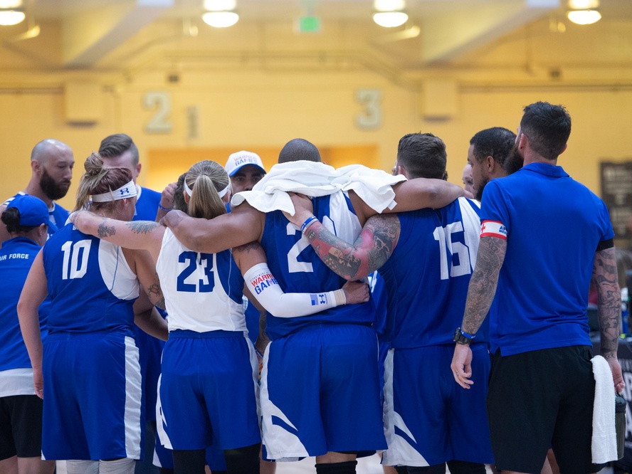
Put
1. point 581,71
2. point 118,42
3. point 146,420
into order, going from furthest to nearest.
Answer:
point 581,71 > point 118,42 > point 146,420

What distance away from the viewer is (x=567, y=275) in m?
5.90

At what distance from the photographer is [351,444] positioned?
5.81 m

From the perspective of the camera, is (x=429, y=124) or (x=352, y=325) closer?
(x=352, y=325)

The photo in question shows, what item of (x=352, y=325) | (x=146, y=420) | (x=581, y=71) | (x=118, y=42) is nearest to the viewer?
(x=352, y=325)

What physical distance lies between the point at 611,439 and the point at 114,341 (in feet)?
7.20

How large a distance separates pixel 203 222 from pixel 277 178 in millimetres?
346

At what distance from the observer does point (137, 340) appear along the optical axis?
7.95m

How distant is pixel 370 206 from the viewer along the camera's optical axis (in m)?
6.03

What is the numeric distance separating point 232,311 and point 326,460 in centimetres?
70

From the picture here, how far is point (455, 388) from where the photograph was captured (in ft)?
20.2

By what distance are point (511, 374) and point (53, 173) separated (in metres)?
4.16

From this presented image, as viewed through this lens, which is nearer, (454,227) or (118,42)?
(454,227)

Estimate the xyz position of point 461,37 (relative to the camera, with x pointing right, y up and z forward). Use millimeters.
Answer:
(2201, 3019, 23244)

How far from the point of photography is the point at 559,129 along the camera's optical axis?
19.6ft

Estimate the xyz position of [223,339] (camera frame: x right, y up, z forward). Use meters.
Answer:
(-0.36, -0.40, 6.05)

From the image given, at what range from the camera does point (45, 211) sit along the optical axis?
25.7 ft

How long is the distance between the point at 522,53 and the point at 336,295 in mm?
21105

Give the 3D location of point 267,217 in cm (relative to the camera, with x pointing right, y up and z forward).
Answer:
(-19, 8, 606)

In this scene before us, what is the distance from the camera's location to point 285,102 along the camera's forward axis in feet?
81.9

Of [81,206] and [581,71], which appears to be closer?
[81,206]

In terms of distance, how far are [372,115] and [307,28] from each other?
9.96 feet

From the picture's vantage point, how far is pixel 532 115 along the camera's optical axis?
602cm
